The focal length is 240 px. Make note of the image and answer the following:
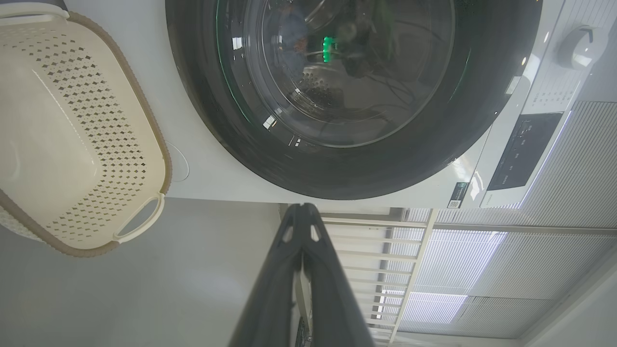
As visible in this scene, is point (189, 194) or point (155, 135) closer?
point (155, 135)

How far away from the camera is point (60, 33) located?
270 millimetres

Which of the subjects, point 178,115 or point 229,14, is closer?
point 229,14

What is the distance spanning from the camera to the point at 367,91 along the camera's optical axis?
382 millimetres

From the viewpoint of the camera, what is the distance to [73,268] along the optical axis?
0.373 meters

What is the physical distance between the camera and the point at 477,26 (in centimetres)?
26.7

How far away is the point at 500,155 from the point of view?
0.367 m

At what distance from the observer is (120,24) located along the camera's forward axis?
0.343 metres

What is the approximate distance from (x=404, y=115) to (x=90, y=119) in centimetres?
51.5

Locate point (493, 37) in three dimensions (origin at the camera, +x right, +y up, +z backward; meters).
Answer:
(0.211, 0.150, -0.258)

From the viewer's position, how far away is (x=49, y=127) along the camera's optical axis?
346 mm

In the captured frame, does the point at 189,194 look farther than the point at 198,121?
Yes

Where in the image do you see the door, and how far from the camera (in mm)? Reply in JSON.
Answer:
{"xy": [338, 168], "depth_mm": 395}

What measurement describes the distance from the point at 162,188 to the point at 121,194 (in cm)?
7.0

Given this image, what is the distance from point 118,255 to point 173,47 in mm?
416

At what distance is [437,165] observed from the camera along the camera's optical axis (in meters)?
0.353

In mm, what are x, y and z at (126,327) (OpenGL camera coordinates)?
(-376, -330, -467)

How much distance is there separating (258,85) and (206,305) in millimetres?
728
